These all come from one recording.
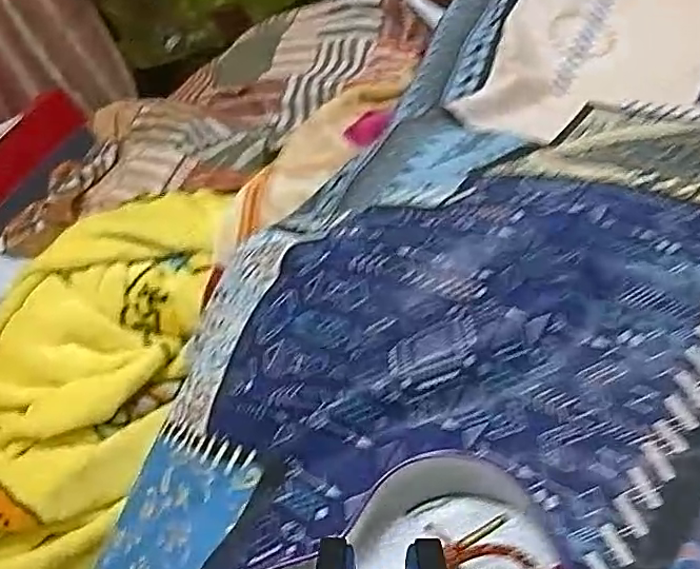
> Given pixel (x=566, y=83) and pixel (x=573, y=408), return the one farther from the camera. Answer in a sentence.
Of pixel (x=566, y=83) and pixel (x=573, y=408), the one sitting further away is pixel (x=566, y=83).
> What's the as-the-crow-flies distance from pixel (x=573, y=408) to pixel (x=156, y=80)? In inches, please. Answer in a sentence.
As the crow flies, pixel (x=573, y=408) to pixel (x=156, y=80) is 66.2 inches.
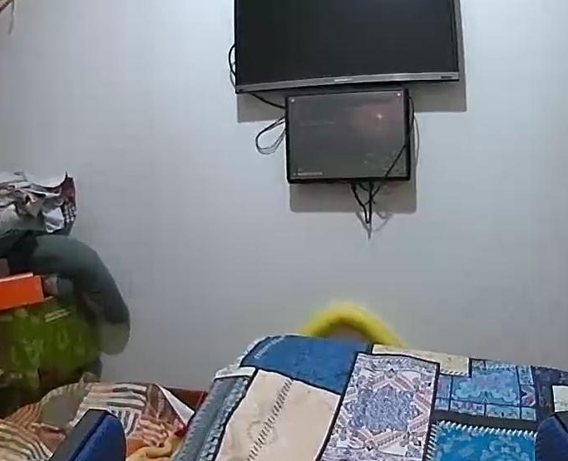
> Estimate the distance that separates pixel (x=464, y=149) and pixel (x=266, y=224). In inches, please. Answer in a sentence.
The straight-line distance between pixel (x=464, y=149) and pixel (x=266, y=224) is 27.6 inches.
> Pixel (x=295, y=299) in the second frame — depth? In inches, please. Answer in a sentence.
The estimated depth of pixel (x=295, y=299) in the second frame from the camera is 68.9 inches.
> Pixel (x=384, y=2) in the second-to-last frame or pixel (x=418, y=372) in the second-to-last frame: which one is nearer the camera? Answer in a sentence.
Out of pixel (x=384, y=2) in the second-to-last frame and pixel (x=418, y=372) in the second-to-last frame, closest to the camera is pixel (x=418, y=372) in the second-to-last frame.
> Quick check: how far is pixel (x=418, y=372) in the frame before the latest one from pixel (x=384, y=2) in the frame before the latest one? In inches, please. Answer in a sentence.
As the crow flies, pixel (x=418, y=372) in the frame before the latest one to pixel (x=384, y=2) in the frame before the latest one is 33.5 inches.
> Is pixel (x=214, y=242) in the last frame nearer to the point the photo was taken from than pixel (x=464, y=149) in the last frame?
No.
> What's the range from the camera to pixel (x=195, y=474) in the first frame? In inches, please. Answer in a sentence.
The distance from the camera to pixel (x=195, y=474) in the first frame is 11.5 inches.
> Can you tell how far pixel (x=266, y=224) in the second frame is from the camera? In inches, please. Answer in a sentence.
The estimated depth of pixel (x=266, y=224) in the second frame from the camera is 68.9 inches.
